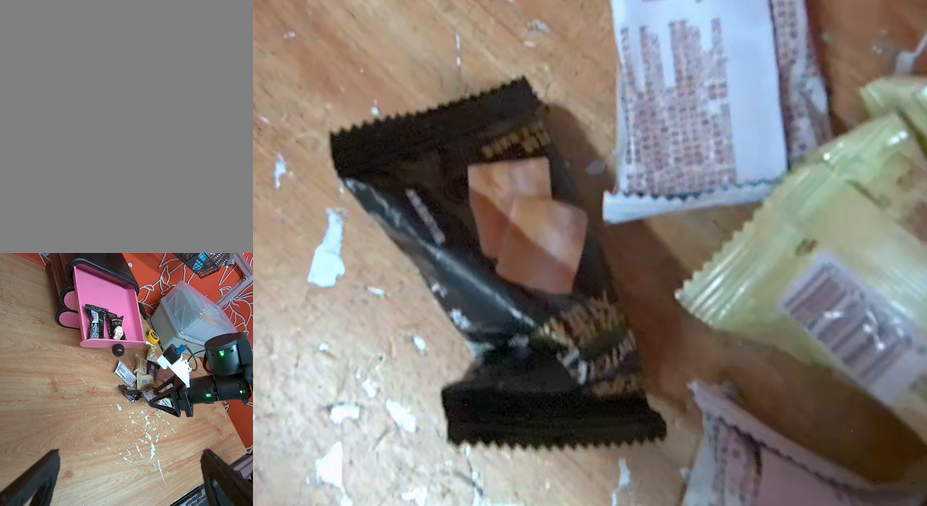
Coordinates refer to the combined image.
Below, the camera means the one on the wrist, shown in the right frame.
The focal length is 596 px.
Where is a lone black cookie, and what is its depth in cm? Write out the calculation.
Location: (510, 280)
Opposite edges: (427, 111), (566, 444)
Apparent size = sqrt((566 - 427)^2 + (444 - 111)^2) = 361 px
True size ≈ 7.4 cm
Distance = focal length * true size / apparent size = 596 * 7.4 / 361 = 12.2 cm
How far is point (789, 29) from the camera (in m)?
0.124
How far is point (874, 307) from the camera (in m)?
0.113
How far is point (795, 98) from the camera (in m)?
0.128
